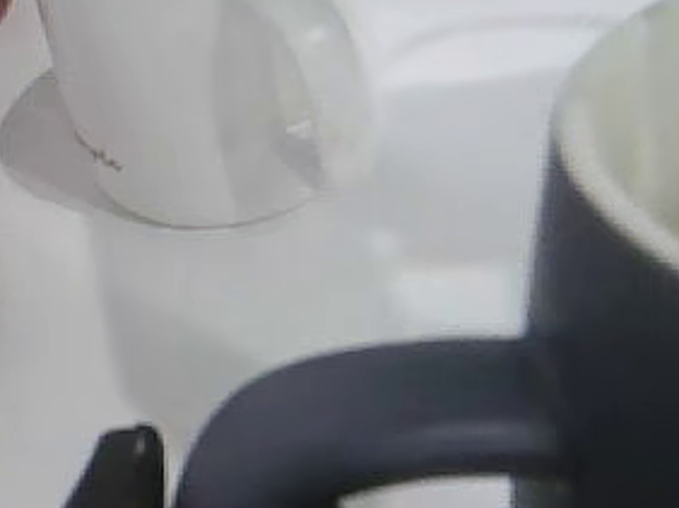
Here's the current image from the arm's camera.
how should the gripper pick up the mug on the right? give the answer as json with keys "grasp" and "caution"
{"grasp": "close the fingers around the handle", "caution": "keep it upright in case there's liquid inside, and don't bump the other mug"}

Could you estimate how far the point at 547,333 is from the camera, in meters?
0.099m

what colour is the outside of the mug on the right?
dark bluish grey

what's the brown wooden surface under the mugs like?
it's not brown wood, it's a plain white surface

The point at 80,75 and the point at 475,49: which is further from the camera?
the point at 475,49

